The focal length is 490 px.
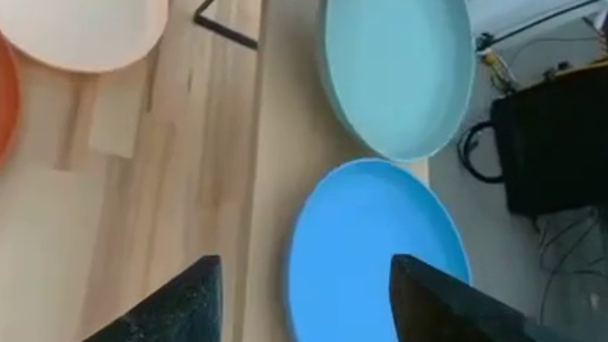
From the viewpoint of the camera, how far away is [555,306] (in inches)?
94.09

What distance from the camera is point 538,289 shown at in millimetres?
2363

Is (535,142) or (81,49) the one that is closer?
(81,49)

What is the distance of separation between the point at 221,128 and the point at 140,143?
9.4 centimetres

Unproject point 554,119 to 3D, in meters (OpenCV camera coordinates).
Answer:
(1.090, -0.224, 2.247)

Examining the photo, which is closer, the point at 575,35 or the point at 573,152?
the point at 573,152

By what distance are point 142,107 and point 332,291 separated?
25.6 cm

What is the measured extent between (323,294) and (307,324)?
2.8cm

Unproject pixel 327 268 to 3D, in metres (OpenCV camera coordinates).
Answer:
(0.016, 0.071, 0.358)

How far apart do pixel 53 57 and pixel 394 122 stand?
11.91 inches

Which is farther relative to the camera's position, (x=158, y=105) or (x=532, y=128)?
(x=532, y=128)

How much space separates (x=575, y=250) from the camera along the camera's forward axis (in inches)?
103.67

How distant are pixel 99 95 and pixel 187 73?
0.10 m

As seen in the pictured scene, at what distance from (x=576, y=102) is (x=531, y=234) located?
656 millimetres

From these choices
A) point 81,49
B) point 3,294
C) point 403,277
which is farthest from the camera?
point 81,49

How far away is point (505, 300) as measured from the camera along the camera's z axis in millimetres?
2175

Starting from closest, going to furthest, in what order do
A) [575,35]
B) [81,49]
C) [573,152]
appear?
[81,49], [573,152], [575,35]

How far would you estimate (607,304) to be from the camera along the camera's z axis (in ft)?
8.65

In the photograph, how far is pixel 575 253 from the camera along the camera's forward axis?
262.2cm

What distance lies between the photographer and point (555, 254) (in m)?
2.53

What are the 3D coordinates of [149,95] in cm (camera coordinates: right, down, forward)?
(-15.1, -7.4, 47.7)

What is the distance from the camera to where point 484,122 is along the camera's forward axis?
2424 mm

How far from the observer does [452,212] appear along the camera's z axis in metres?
2.10
